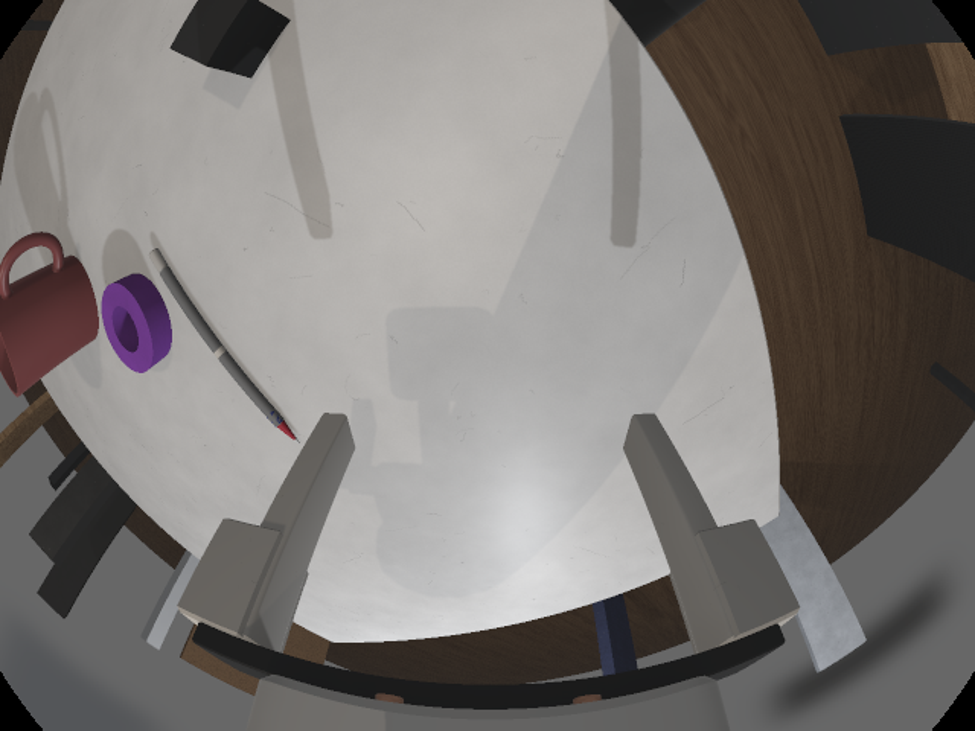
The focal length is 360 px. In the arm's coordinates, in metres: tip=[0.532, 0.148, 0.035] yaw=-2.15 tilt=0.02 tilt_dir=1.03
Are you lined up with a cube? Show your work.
Cube: pixel (242, 52)
Spot straight below the gripper: (491, 373)
Gap right in the image ~ -0.102 m
Gap up in the image ~ 0.160 m
Image right, in the arm's axes = (cos(yaw), sin(yaw)) = (cos(-2.15), sin(-2.15)) = (-0.547, -0.837)
Image up, in the arm's axes = (-sin(yaw), cos(yaw)) = (0.837, -0.547)
Move = gap right * image right + gap up * image up = -0.102 * (-0.547, -0.837) + 0.160 * (0.837, -0.547) = (0.190, -0.002) m
Goal = tip + move = (0.532, 0.148) + (0.190, -0.002) = (0.722, 0.146) m
Distance to move = sqrt(0.190**2 + (-0.002)**2) = 0.190 m
Lined up (within 0.02 m)? 0.190 >= 0.02, so no
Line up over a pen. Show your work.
Pen: pixel (217, 344)
Spot straight below the gripper: (491, 373)
Gap right in the image ~ -0.152 m
Gap up in the image ~ 0.019 m
Image right, in the arm's axes = (cos(yaw), sin(yaw)) = (cos(-2.15), sin(-2.15)) = (-0.547, -0.837)
Image up, in the arm's axes = (-sin(yaw), cos(yaw)) = (0.837, -0.547)
Move = gap right * image right + gap up * image up = -0.152 * (-0.547, -0.837) + 0.019 * (0.837, -0.547) = (0.099, 0.117) m
Goal = tip + move = (0.532, 0.148) + (0.099, 0.117) = (0.631, 0.265) m
Distance to move = sqrt(0.099**2 + 0.117**2) = 0.153 m
Lined up to begin with (within 0.02 m)? 0.153 >= 0.02, so no
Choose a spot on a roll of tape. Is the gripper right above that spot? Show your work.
Roll of tape: pixel (145, 317)
Spot straight below the gripper: (491, 373)
Gap right in the image ~ -0.198 m
Gap up in the image ~ 0.044 m
Image right, in the arm's axes = (cos(yaw), sin(yaw)) = (cos(-2.15), sin(-2.15)) = (-0.547, -0.837)
Image up, in the arm's axes = (-sin(yaw), cos(yaw)) = (0.837, -0.547)
Move = gap right * image right + gap up * image up = -0.198 * (-0.547, -0.837) + 0.044 * (0.837, -0.547) = (0.145, 0.142) m
Goal = tip + move = (0.532, 0.148) + (0.145, 0.142) = (0.677, 0.290) m
Distance to move = sqrt(0.145**2 + 0.142**2) = 0.203 m
Lined up (within 0.02 m)? 0.203 >= 0.02, so no
